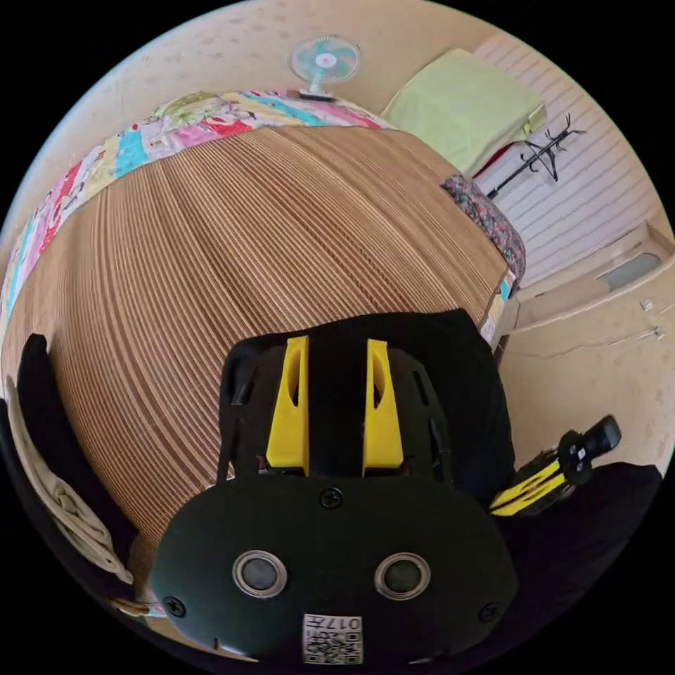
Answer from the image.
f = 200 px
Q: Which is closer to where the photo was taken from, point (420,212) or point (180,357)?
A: point (180,357)
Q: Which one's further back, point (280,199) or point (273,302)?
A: point (280,199)
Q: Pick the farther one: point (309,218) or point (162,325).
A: point (309,218)
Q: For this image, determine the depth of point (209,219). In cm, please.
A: 25.7 cm
